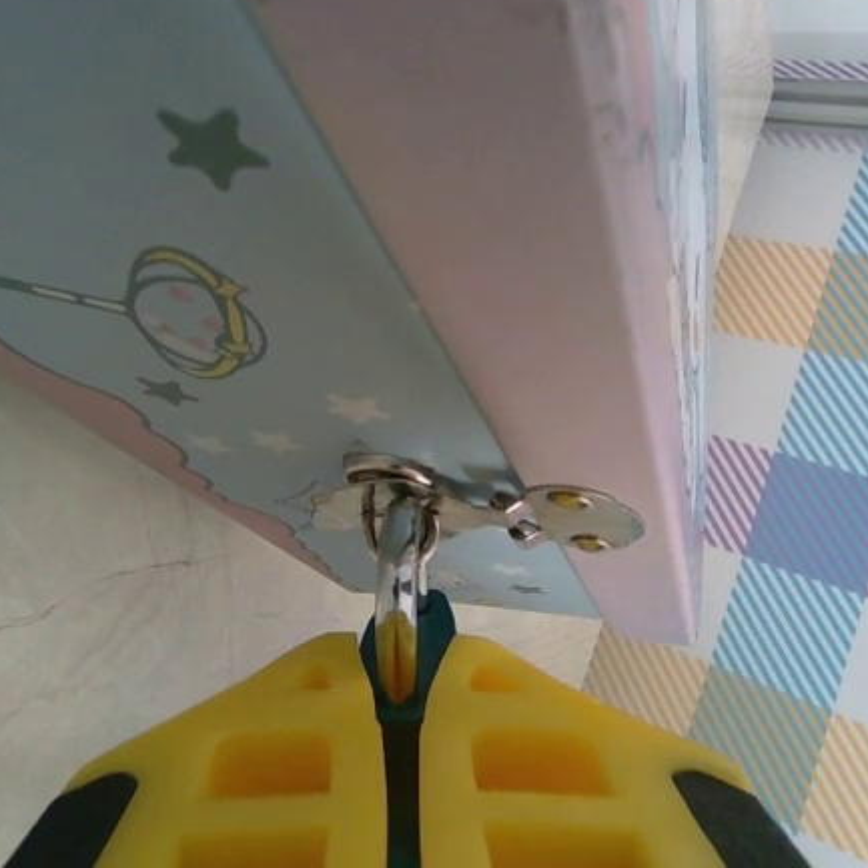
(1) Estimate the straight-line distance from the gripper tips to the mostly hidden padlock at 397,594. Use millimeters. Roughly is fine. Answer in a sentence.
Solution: The gap is 14 mm.
